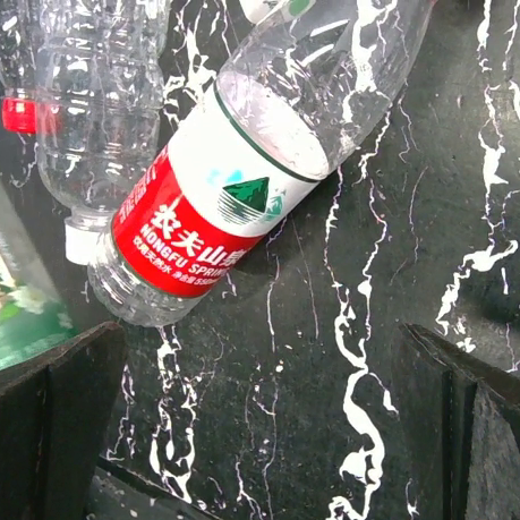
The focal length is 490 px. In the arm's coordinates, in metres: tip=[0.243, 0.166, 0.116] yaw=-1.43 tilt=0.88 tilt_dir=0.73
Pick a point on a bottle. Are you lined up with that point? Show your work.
Bottle: pixel (300, 95)
Going straight down, the gripper lands at: (382, 280)
Error right in the image ≈ -0.011 m
Error up in the image ≈ 0.076 m
Image right, in the arm's axes = (cos(yaw), sin(yaw)) = (cos(-1.43), sin(-1.43)) = (0.140, -0.990)
Image up, in the arm's axes = (-sin(yaw), cos(yaw)) = (0.990, 0.140)
Move = error right × image right + error up × image up = -0.011 × (0.140, -0.990) + 0.076 × (0.990, 0.140) = (0.074, 0.022) m
Target = tip + move = (0.243, 0.166) + (0.074, 0.022) = (0.317, 0.188) m
Length of the move = √(0.074² + 0.022²) = 0.077 m
Lined up (within 0.02 m)? 0.077 ≥ 0.02, so no
